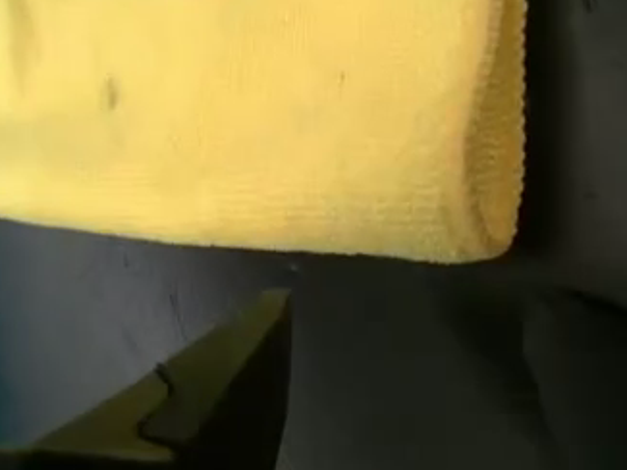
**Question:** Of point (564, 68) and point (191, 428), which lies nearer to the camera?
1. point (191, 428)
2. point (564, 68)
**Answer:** 1. point (191, 428)

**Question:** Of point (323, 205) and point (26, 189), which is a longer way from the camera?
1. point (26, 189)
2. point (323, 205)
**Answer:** 1. point (26, 189)

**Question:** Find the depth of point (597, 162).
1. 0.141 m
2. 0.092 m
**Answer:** 2. 0.092 m

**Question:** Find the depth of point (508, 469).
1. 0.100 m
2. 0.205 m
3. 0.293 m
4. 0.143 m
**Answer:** 1. 0.100 m

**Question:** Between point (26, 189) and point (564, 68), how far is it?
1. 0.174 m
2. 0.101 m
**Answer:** 1. 0.174 m

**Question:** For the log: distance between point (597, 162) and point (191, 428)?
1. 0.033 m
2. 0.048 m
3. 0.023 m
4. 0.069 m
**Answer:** 4. 0.069 m

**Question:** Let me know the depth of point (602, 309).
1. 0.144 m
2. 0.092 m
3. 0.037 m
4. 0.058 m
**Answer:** 2. 0.092 m

